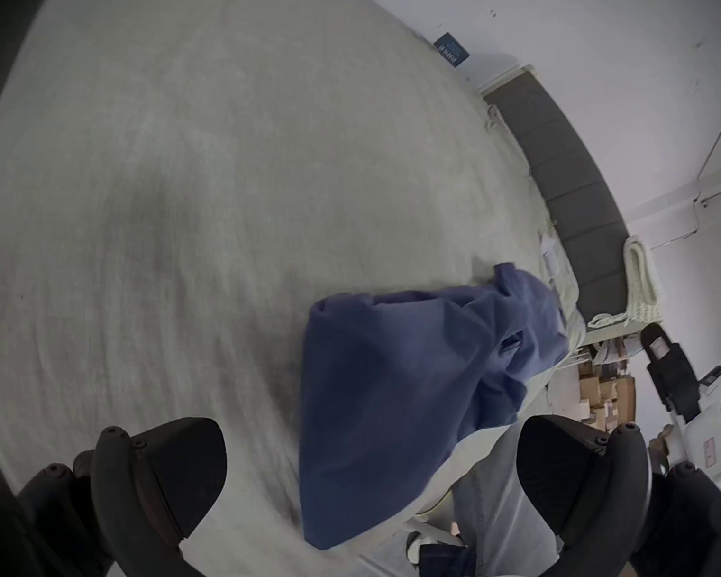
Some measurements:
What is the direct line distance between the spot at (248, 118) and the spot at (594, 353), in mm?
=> 2960 millimeters.
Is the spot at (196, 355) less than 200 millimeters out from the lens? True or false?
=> True.
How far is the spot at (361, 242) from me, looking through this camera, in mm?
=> 191 millimeters.
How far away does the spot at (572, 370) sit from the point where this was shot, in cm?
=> 298.0 centimeters.
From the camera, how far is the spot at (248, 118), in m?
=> 0.150 meters.
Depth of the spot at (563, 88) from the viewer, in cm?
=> 91.5 centimeters.
